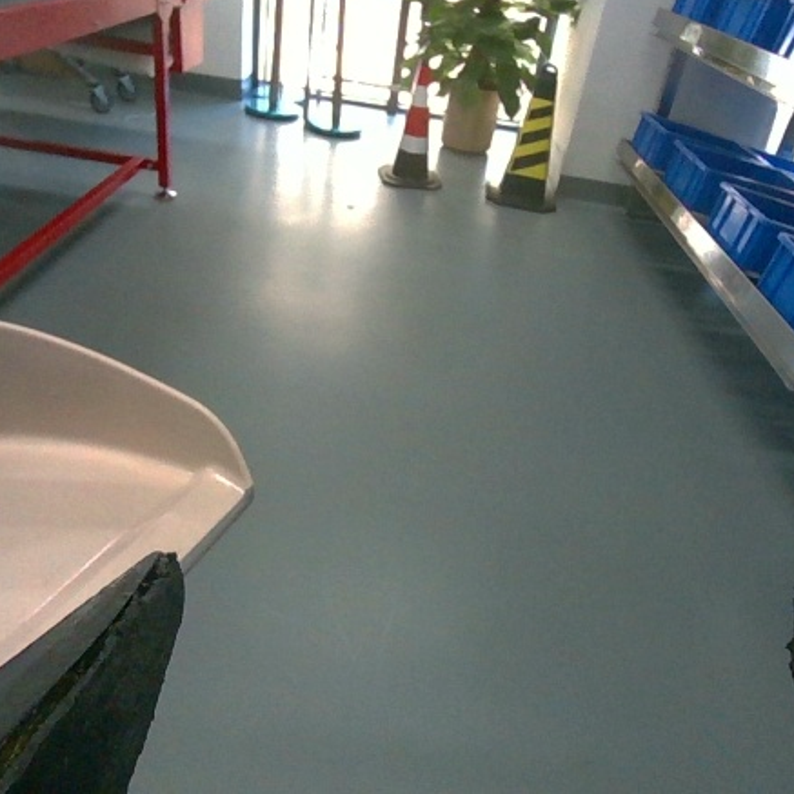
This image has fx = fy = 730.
Q1. fingertips to the tray, forward component along the approach axis only?
A1. 14.5 centimetres

Q2. Find the left/right offset of the tray relative to the tips of the gripper.
A2. 16.7 centimetres to the left

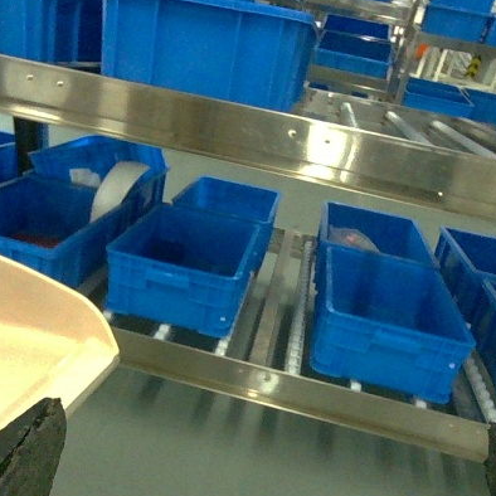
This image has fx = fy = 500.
Q3. fingertips to the tray seen at (x=5, y=339), forward component along the approach axis only?
A3. 16.3 centimetres

Q4. Find the left/right offset of the tray seen at (x=5, y=339) relative to the tips of the gripper.
A4. 14.7 centimetres to the left

